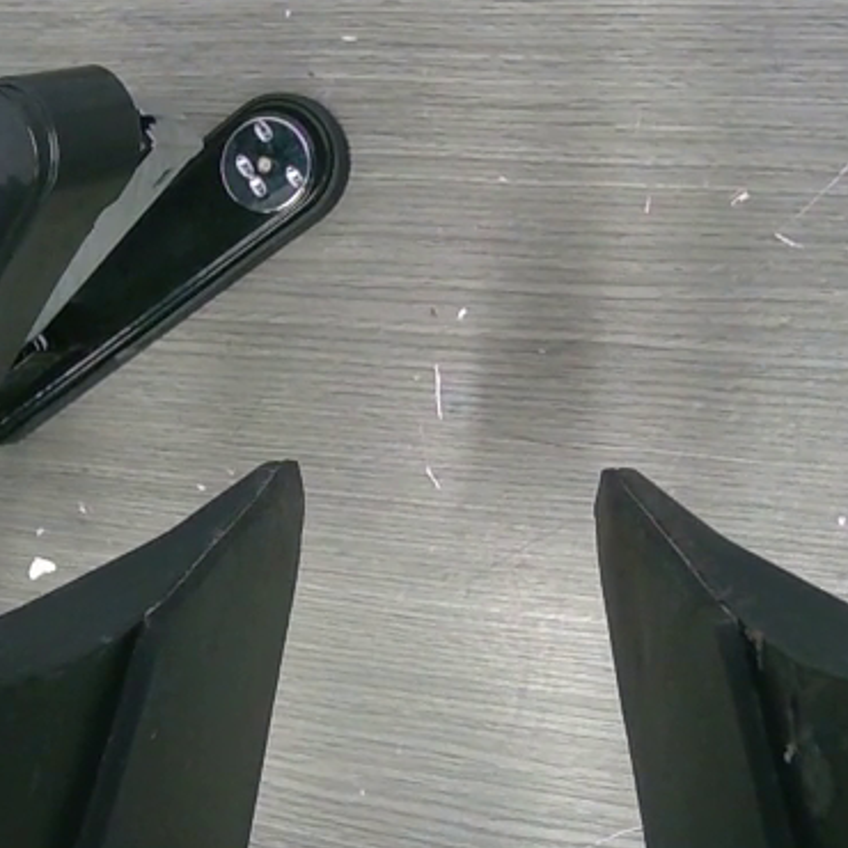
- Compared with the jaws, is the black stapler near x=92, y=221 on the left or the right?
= left
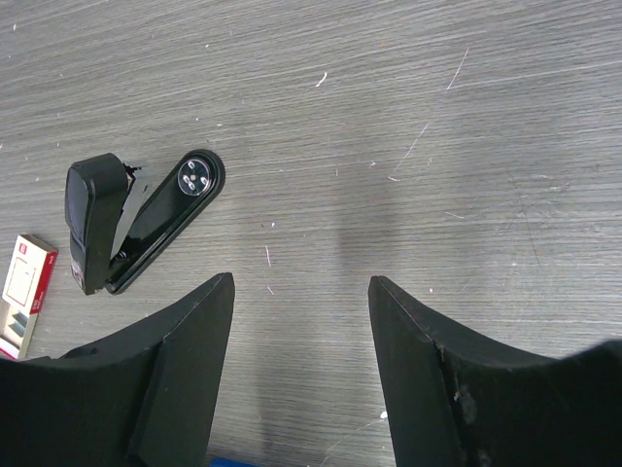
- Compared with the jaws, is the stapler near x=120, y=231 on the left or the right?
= left
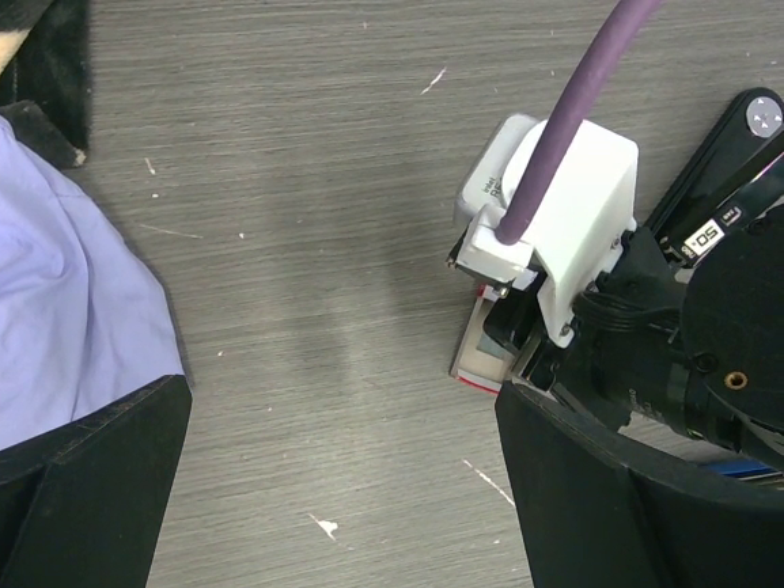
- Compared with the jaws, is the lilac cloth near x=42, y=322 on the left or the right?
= left
